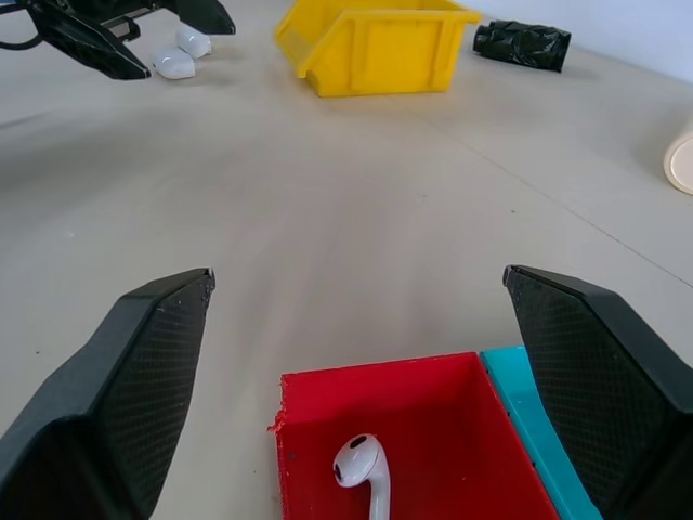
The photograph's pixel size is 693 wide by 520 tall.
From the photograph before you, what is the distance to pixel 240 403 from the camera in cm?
17.2

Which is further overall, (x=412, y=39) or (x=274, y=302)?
(x=412, y=39)

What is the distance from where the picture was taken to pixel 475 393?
156 mm

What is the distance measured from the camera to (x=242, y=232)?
256 millimetres

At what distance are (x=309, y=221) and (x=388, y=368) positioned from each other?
0.14m

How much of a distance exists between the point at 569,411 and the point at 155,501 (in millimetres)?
72

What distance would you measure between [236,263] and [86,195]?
0.12m

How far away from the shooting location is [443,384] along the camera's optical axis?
16.2cm

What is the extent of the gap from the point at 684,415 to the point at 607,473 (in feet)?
0.06

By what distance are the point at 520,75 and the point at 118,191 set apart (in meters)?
0.50

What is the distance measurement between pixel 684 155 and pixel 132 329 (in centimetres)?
42.4

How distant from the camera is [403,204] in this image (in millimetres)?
294

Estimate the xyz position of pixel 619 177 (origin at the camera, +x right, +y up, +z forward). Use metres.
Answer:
(0.235, 0.067, 0.352)

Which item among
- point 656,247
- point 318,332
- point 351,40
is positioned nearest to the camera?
point 318,332

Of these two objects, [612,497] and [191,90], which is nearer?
[612,497]

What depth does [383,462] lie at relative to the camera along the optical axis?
14.5 cm

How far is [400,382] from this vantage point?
0.16 meters

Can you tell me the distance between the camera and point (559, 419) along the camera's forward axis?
7.9 centimetres

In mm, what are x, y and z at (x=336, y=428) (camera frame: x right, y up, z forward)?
(-1, -66, 164)

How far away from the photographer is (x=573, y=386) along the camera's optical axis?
0.07 meters

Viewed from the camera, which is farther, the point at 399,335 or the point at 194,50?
the point at 194,50

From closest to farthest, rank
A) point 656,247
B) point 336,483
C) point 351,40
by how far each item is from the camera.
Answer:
point 336,483 → point 656,247 → point 351,40

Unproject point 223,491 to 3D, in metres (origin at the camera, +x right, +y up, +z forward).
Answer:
(-0.040, -0.081, 0.146)
